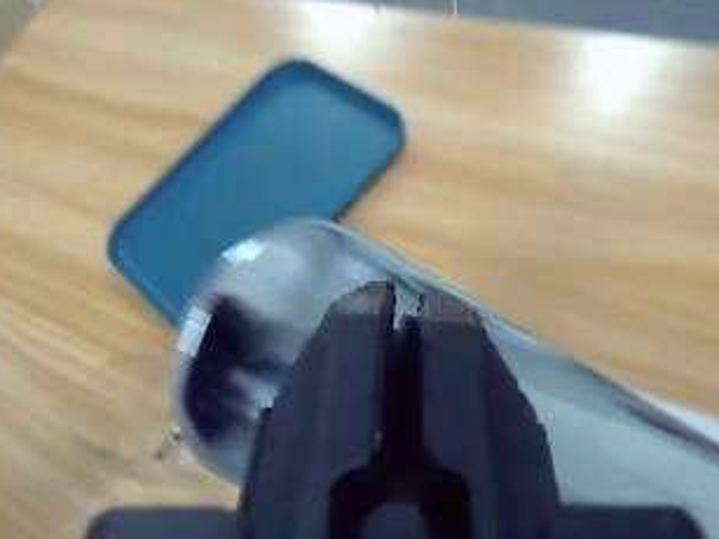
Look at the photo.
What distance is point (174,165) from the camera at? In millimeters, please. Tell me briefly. Seen from the camera, point (174,165) lies at a depth of 605 mm.
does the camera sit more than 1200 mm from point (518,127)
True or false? False
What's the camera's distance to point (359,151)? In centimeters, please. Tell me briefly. From the lens, point (359,151) is about 54.5 cm away.
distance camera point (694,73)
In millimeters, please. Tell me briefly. Point (694,73) lies at roughly 468 mm from the camera.
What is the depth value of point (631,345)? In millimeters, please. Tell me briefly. The distance from the camera to point (631,345) is 390 mm.
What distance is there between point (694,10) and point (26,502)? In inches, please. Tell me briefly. As the crow flies, point (694,10) to point (26,502) is 57.8 in.
